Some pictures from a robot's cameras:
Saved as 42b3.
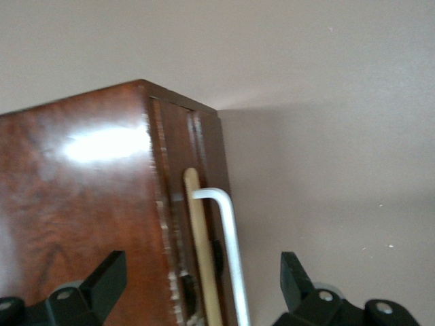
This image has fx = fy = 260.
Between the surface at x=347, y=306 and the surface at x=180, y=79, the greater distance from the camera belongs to the surface at x=180, y=79.
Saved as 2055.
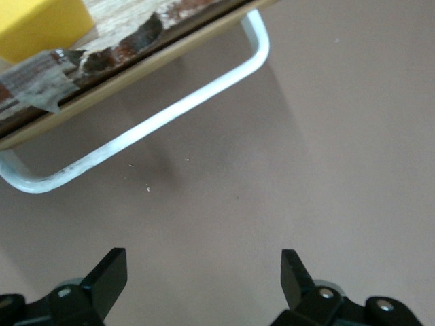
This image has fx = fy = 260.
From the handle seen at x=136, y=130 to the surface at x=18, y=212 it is 21 cm.
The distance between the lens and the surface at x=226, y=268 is 32 cm.
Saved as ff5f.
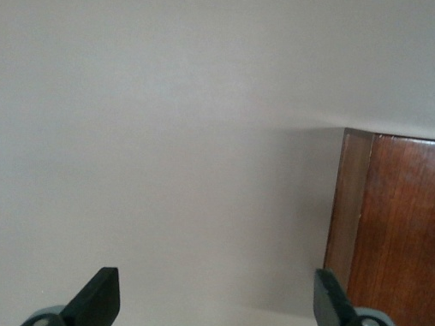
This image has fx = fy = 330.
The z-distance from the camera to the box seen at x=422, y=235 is 43 cm.
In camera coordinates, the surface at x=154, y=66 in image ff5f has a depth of 69 cm.
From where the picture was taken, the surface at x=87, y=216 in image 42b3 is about 20 cm away.
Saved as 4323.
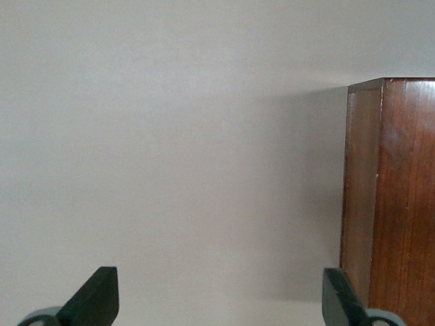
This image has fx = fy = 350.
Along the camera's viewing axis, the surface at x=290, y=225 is 64 cm out.
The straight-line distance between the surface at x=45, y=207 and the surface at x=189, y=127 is 35 cm.
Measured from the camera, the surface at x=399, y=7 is 55 cm away.
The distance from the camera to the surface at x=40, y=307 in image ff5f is 82 cm.
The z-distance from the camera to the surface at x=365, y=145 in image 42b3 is 34 cm.
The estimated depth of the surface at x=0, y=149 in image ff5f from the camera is 78 cm.
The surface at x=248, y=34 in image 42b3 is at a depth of 36 cm.
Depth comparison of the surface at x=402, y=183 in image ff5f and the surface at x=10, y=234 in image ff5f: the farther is the surface at x=10, y=234 in image ff5f.
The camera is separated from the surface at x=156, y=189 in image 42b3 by 18 cm.
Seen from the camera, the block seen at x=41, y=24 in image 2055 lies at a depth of 13 cm.
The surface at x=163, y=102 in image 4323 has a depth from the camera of 65 cm.
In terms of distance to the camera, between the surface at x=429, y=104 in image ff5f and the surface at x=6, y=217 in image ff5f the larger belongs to the surface at x=6, y=217 in image ff5f.
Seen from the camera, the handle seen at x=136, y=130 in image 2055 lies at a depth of 15 cm.
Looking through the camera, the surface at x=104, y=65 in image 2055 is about 12 cm away.
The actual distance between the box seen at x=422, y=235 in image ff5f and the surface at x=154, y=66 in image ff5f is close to 56 cm.
